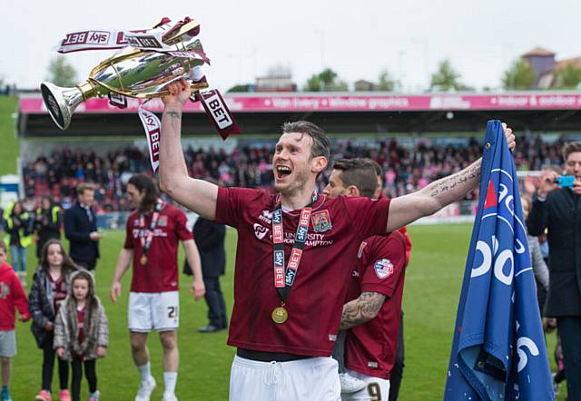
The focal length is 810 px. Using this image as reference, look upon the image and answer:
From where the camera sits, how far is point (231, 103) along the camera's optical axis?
4153 centimetres

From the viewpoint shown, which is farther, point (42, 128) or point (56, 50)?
point (42, 128)

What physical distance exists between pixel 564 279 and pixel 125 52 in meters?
3.91

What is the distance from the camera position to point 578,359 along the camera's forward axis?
19.0 ft

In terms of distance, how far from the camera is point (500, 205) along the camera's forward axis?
3.57m

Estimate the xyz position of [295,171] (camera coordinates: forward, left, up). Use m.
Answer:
(3.77, -0.02, 0.14)

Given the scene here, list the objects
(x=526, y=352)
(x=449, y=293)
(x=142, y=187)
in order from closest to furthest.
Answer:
(x=526, y=352), (x=142, y=187), (x=449, y=293)

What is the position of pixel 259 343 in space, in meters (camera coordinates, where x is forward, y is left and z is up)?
(3.65, 0.14, -0.64)

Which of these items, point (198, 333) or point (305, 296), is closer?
point (305, 296)

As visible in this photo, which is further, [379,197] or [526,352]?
[379,197]

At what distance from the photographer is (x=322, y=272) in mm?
3699

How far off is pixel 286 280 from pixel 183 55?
1084 millimetres

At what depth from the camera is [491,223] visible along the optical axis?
356 cm

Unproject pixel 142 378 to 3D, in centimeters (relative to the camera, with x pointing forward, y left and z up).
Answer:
(759, 139, -167)

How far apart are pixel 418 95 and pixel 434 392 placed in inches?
1416

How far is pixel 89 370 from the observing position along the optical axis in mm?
7336

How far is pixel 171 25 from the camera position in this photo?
11.5 ft

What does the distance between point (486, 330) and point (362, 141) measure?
42.9 metres

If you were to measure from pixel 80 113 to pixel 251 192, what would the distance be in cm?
3806

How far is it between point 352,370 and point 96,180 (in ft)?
120

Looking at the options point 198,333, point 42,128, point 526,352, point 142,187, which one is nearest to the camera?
point 526,352

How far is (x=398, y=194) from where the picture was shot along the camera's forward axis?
40.4 meters

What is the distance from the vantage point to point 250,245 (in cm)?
378
